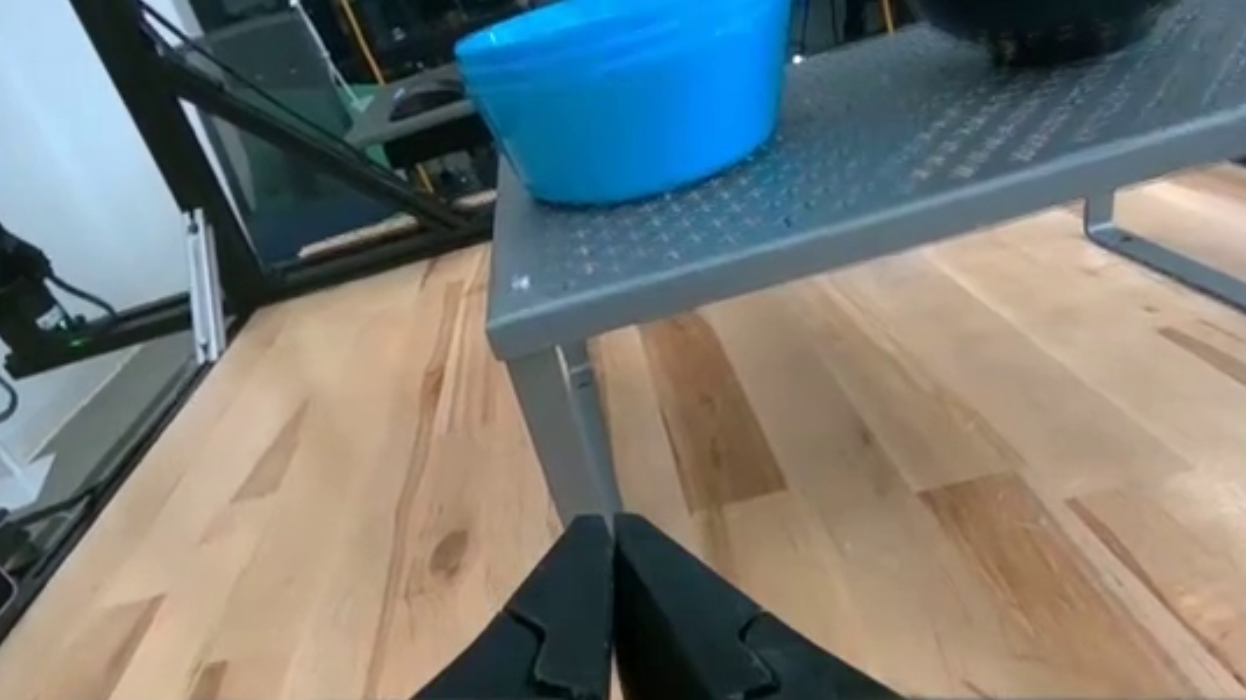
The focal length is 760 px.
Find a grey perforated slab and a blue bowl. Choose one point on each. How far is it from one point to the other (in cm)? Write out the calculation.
Grey perforated slab: at (931, 145), depth ≈ 22.9 cm
Blue bowl: at (614, 131), depth ≈ 23.5 cm
Gap in the image plane ≈ 9.6 cm
Depth gap = 23.5 − 22.9 = 0.6 cm
Straight-line distance = √(gap in the image plane² + depth gap²) = √(9.6² + 0.6²) = 9.6 cm
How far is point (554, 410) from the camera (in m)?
0.23
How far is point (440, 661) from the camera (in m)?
0.30
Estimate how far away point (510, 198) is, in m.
0.31
